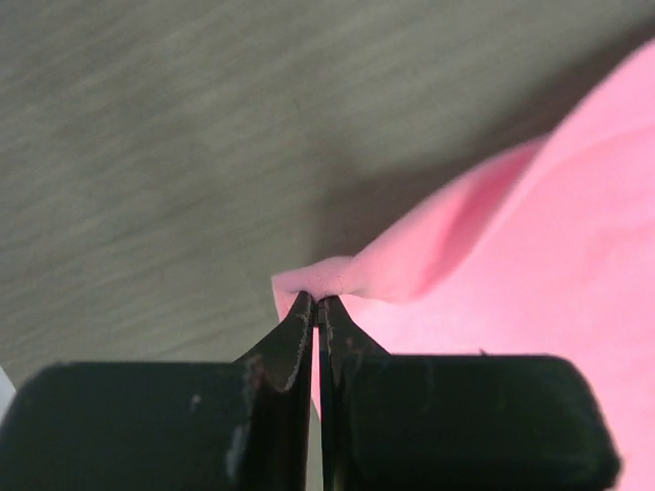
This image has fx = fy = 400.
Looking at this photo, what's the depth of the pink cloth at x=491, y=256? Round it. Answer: Roughly 0.22 meters from the viewpoint.
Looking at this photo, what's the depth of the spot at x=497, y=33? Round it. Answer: Roughly 0.19 meters from the viewpoint.
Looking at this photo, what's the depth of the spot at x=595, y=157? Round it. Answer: Roughly 0.20 meters from the viewpoint.
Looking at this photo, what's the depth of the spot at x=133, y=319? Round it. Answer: Roughly 0.26 meters from the viewpoint.
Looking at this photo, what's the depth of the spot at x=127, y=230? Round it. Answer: Roughly 0.24 meters from the viewpoint.
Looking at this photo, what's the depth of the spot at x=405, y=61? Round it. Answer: Roughly 0.20 meters from the viewpoint.
